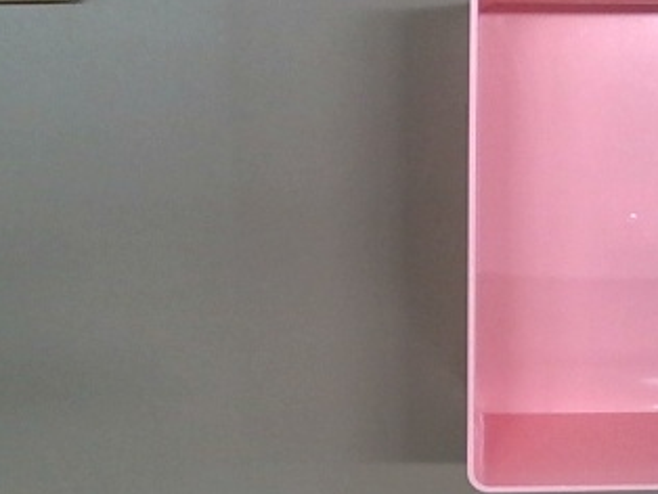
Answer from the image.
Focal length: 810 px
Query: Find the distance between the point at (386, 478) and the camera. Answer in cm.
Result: ~62.2 centimetres
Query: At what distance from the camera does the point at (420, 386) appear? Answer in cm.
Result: ~60.2 centimetres
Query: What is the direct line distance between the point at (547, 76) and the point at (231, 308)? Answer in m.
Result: ~0.280 metres
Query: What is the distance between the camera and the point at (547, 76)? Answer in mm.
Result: ~541 millimetres
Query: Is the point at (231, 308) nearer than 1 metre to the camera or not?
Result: Yes
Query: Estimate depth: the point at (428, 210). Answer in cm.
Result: ~57.2 centimetres
